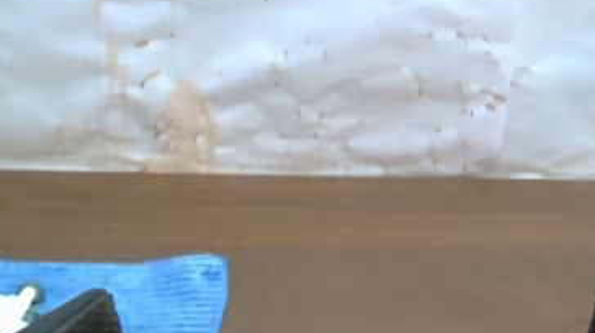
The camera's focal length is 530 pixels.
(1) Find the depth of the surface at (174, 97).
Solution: ~0.621 meters.
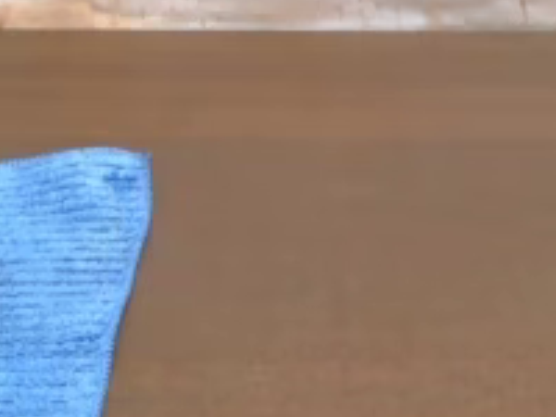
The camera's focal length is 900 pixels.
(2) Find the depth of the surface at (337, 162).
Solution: ~0.471 meters.
